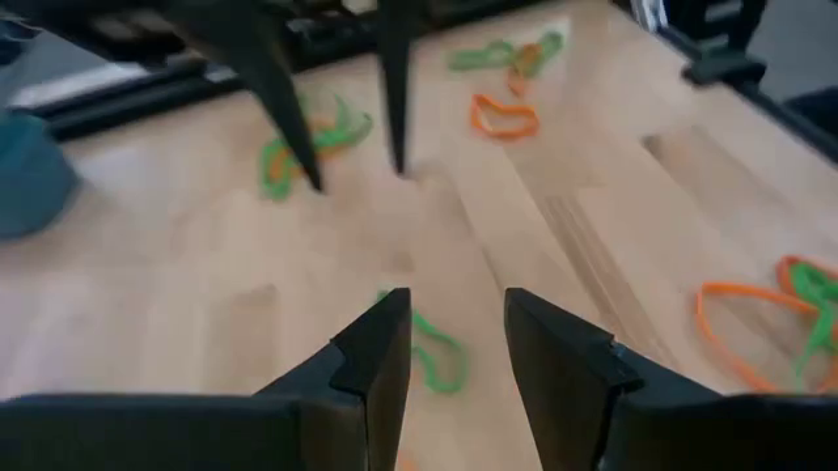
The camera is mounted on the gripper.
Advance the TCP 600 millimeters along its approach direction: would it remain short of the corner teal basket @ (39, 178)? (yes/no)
No.
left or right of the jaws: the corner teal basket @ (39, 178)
Left.
